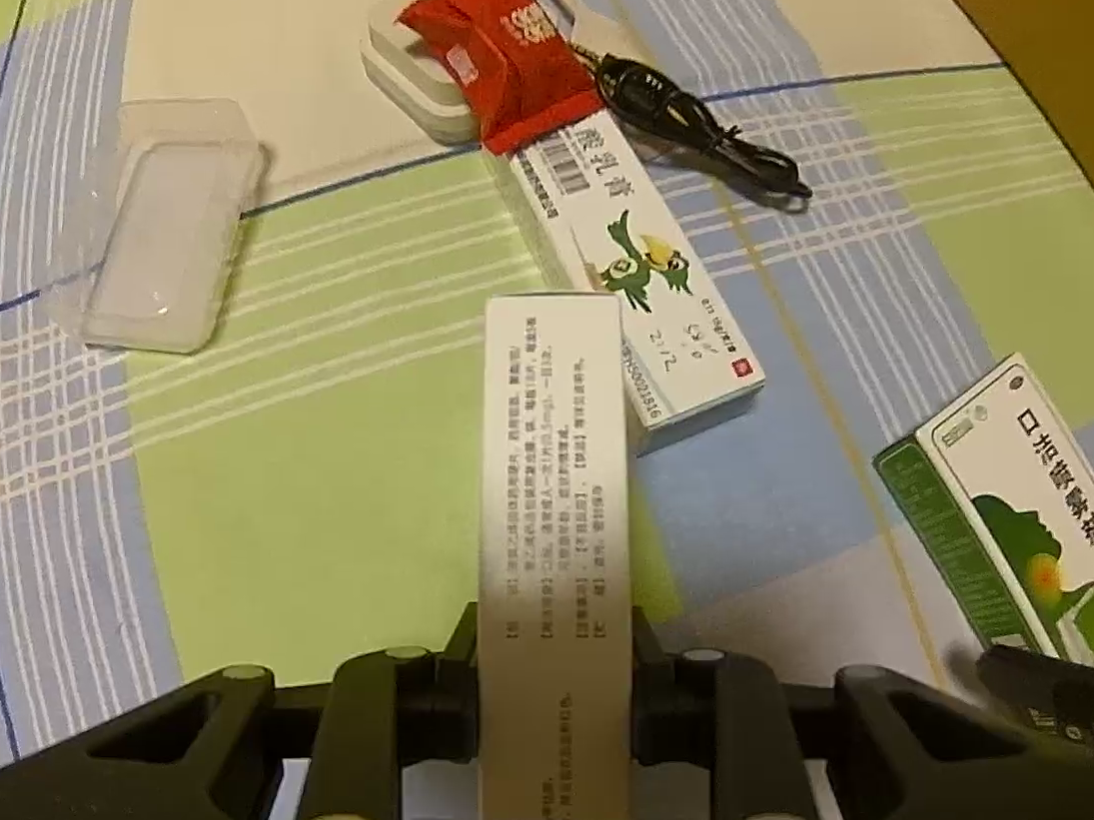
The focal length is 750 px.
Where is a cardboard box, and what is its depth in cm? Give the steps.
Position in the image: (552, 546)
Edge pixels: (481, 559), (627, 559)
Apparent size = 627 - 481 = 146 px
True size ≈ 2.4 cm
Depth = focal length × true size / apparent size = 750 × 2.4 / 146 = 12.3 cm
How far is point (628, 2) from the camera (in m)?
0.278
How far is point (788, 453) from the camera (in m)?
0.225
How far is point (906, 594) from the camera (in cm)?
21.4
